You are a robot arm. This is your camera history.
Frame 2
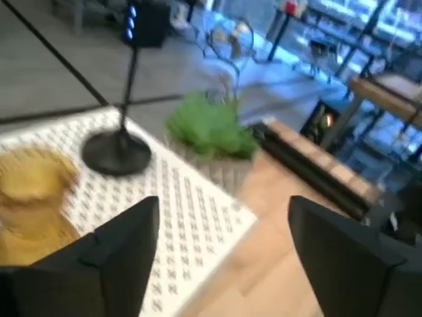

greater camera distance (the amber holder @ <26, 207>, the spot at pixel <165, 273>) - the spot at pixel <165, 273>
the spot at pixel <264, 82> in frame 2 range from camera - 3.8 m
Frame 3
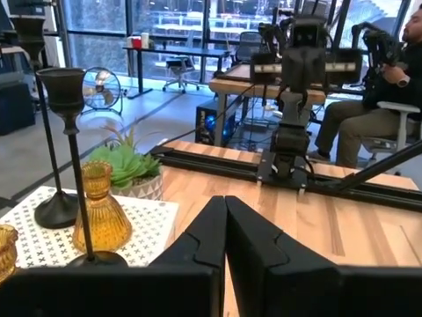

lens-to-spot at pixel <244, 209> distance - 0.1 m
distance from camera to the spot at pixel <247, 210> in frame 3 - 0.1 m
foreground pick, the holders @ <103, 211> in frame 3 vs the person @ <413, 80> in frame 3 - the holders
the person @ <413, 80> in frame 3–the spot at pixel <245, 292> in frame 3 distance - 2.2 m
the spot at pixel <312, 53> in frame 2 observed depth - 4.3 m
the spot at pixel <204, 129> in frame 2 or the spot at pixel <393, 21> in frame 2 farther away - the spot at pixel <393, 21> in frame 2
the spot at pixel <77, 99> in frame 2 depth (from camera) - 2.1 m
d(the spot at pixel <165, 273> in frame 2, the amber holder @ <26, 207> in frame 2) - 0.1 m
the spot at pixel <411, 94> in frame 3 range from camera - 1.8 m
